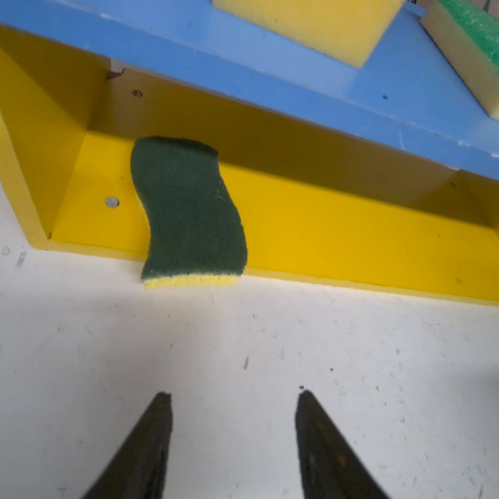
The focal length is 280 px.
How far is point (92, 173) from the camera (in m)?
0.21
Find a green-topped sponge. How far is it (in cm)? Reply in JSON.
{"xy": [196, 250], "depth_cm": 18.8}
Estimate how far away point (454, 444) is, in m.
0.21
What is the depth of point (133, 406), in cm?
16.0
